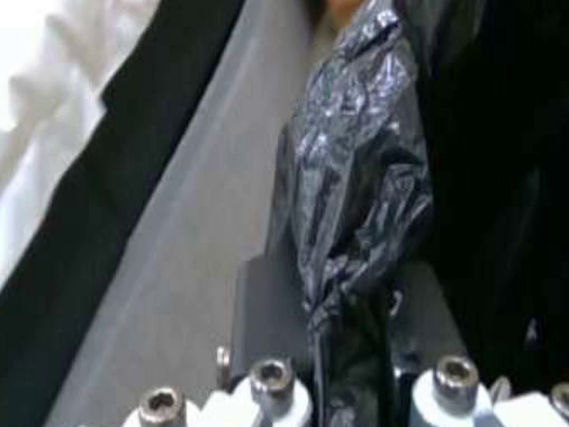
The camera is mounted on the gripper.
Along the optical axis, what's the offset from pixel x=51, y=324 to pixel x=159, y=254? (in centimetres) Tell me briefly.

Around 11.5 centimetres deeper.

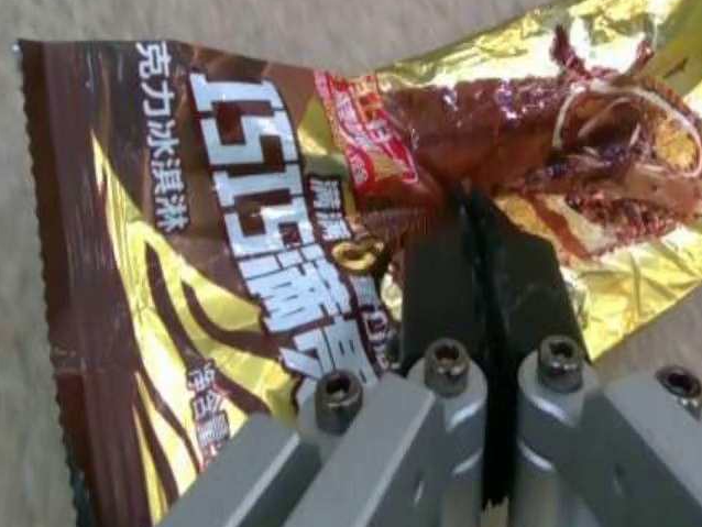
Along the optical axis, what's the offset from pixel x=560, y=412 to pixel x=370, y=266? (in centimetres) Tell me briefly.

Around 5.3 centimetres deeper.

